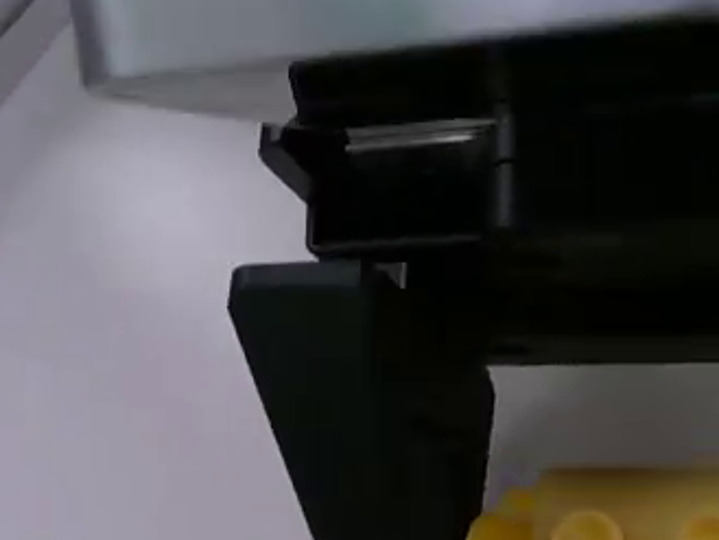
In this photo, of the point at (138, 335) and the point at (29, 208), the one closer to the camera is the point at (138, 335).
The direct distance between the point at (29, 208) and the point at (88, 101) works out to 59 mm.
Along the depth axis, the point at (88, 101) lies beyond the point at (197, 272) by 91 mm.
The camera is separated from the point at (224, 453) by 186 mm.
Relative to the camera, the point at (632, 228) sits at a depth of 93 mm.
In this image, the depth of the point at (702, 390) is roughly 161 mm.
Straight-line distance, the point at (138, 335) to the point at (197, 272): 24 mm.
